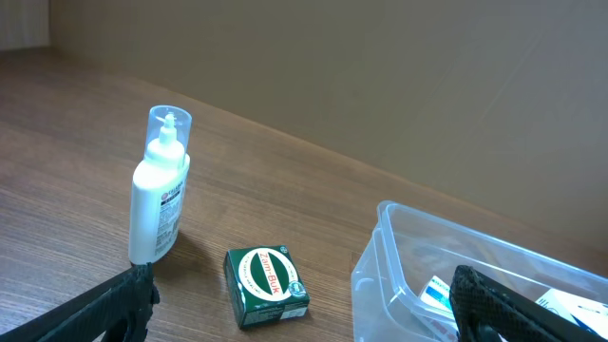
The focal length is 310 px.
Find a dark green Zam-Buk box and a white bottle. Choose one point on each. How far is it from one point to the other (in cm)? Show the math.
Dark green Zam-Buk box: pixel (269, 295), depth: about 25.9 cm
White bottle: pixel (161, 171), depth: about 23.0 cm
Difference across the image: about 13.0 cm
Depth difference = 25.9 - 23.0 = 2.9 cm
Straight-line distance = sqrt(difference across the image^2 + depth difference^2) = sqrt(13.0^2 + 2.9^2) = 13.3 cm
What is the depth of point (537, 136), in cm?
57.3
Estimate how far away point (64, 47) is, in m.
0.592
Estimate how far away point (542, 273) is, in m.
0.334
